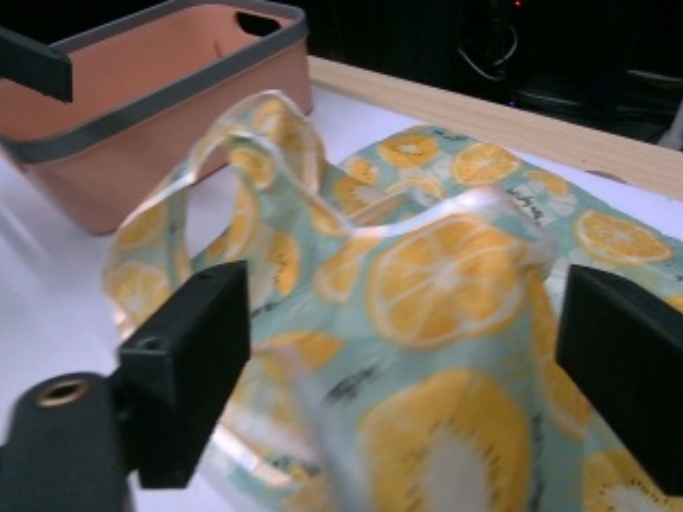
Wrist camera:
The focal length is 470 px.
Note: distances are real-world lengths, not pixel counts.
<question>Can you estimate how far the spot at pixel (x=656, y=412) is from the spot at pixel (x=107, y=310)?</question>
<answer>32.3 centimetres</answer>
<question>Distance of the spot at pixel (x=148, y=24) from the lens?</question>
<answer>50.3 centimetres</answer>
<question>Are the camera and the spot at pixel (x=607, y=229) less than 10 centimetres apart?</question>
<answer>no</answer>
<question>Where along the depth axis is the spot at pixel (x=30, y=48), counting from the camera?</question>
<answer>23.8 centimetres</answer>
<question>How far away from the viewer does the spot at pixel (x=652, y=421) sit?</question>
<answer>6.6 centimetres</answer>
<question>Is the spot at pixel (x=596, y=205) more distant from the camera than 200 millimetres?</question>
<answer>yes</answer>
